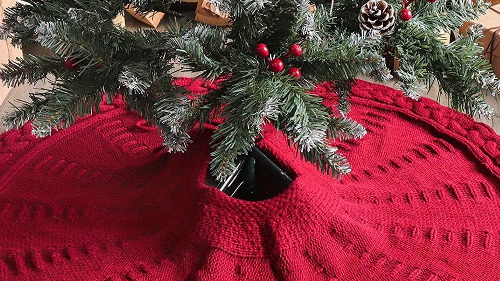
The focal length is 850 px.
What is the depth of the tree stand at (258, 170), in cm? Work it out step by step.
Endpoints: (268, 156), (229, 196)
True size ~ 10.4 cm
Size in the image = sqrt((268 - 229)**2 + (196 - 156)**2) = 56 px
Distance = focal length * true size / size in the image = 850 * 10.4 / 56 = 157.9 cm
